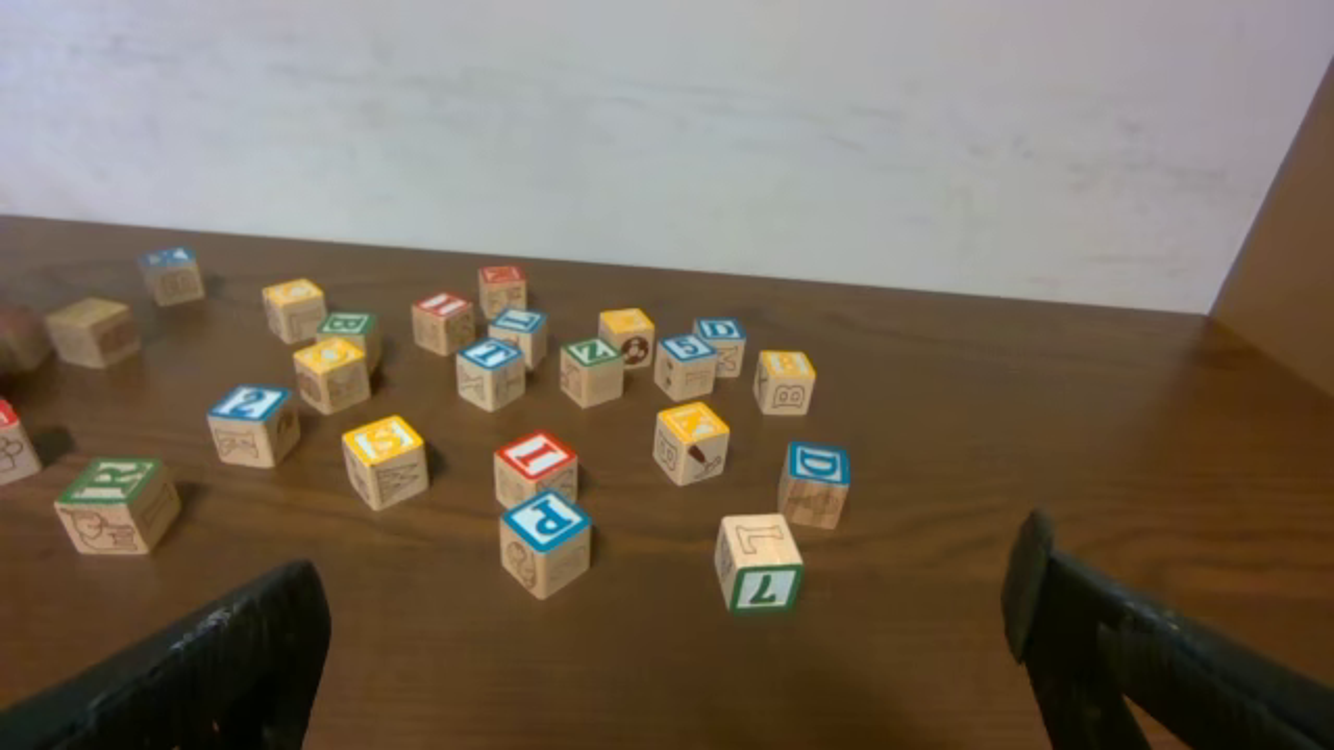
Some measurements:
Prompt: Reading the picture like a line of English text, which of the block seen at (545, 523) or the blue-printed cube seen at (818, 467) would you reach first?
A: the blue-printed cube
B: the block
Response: B: the block

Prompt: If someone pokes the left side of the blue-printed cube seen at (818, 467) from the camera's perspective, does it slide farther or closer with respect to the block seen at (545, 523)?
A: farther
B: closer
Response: A: farther

